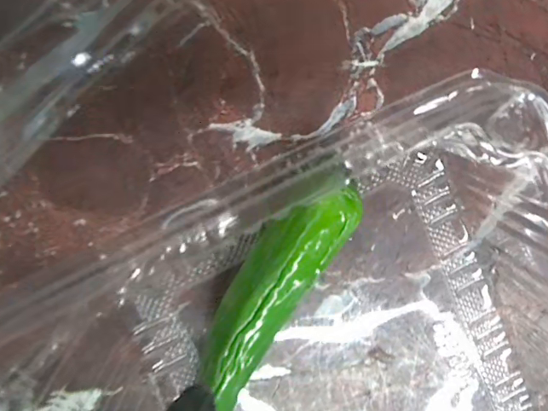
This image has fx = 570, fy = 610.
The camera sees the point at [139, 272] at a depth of 17.7 cm.
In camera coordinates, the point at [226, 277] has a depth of 17.8 cm.
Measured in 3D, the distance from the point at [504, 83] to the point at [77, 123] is 12.4 cm.
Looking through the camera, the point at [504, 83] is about 16.7 cm away.
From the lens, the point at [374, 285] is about 18.1 cm away.
